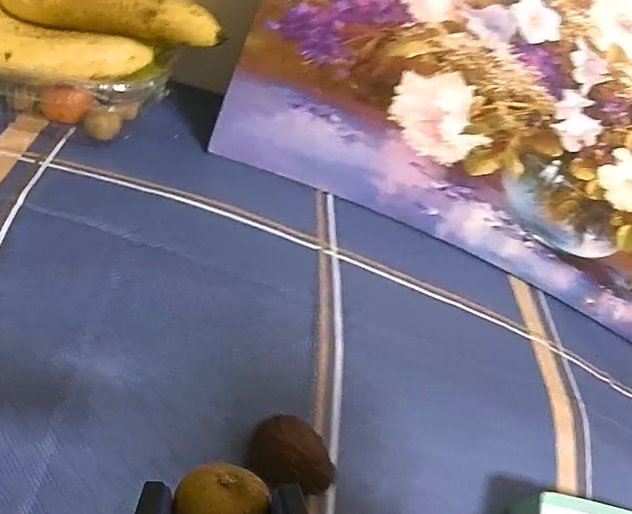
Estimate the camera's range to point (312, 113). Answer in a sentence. Along the camera's viewing axis, point (312, 113) is 347 millimetres out.
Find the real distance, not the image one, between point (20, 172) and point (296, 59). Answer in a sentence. The vector from point (20, 172) to point (296, 59) has a length of 197 millimetres.
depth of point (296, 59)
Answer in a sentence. The depth of point (296, 59) is 324 millimetres.
